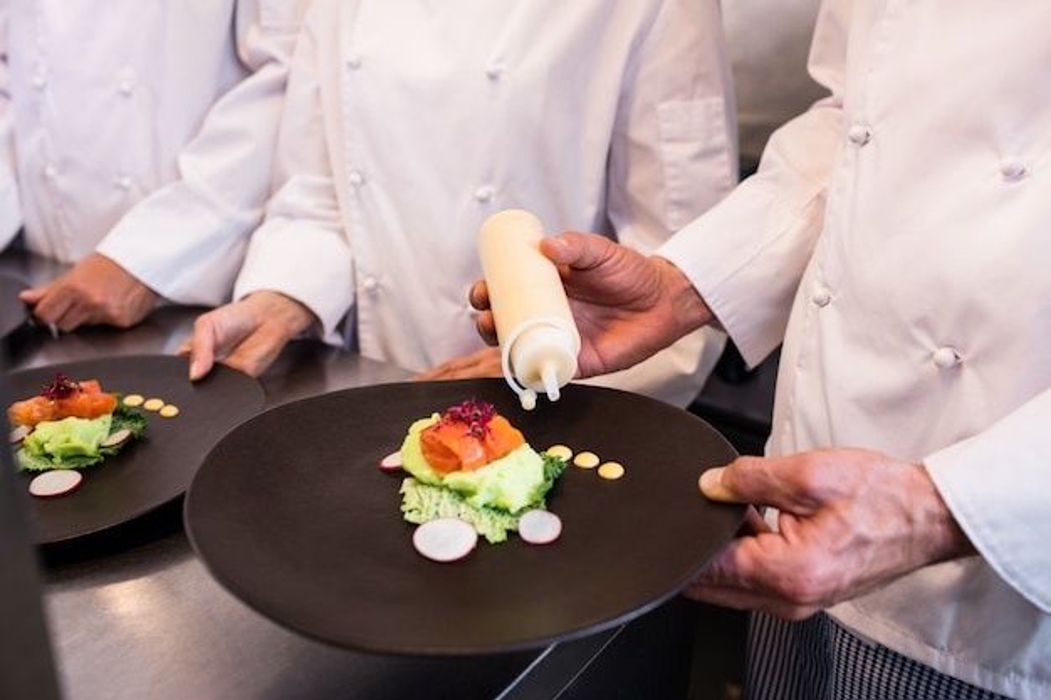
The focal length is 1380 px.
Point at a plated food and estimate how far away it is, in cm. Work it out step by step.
Pixel: (487, 600)
Opposite edges: (185, 524), (739, 514)
Apparent size = √((739 - 185)² + (524 - 514)²) = 554 px
Actual size ≈ 29.7 cm
Depth = focal length · actual size / apparent size = 1380 · 29.7 / 554 = 74.0 cm
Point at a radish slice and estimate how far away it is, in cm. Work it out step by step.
Pixel: (445, 539)
Opposite edges: (413, 541), (477, 538)
Apparent size = √((477 - 413)² + (541 - 538)²) = 64 px
Actual size ≈ 3.5 cm
Depth = focal length · actual size / apparent size = 1380 · 3.5 / 64 = 75.5 cm
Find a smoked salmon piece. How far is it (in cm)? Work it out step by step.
Pixel: (62, 402)
Opposite edges: (7, 412), (116, 395)
Apparent size = √((116 - 7)² + (412 - 395)²) = 110 px
Actual size ≈ 7.2 cm
Depth = focal length · actual size / apparent size = 1380 · 7.2 / 110 = 90.3 cm
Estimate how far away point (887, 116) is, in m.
0.877
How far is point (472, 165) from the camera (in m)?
1.125
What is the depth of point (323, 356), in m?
1.185
